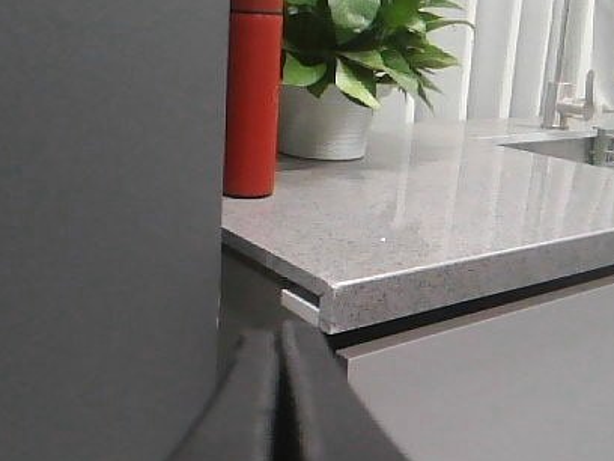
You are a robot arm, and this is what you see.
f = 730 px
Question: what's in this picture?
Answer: a speckled grey countertop with a red cylindrical bottle and a leafy green plant in a white pot on it, and a sink and faucet further back.

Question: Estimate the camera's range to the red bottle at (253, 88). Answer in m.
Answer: The estimated depth of the red bottle at (253, 88) from the camera is 0.793 m.

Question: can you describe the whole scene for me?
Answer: it's a low view of a speckled grey counter, with a red bottle-like cylinder and a potted green plant standing on it. a plain dark grey surface fills the left side, and a sink with a metal faucet is off to the right in front of a pale, ridged backdrop. something dark and blurry, probably part of the gripper, pokes in at the bottom.

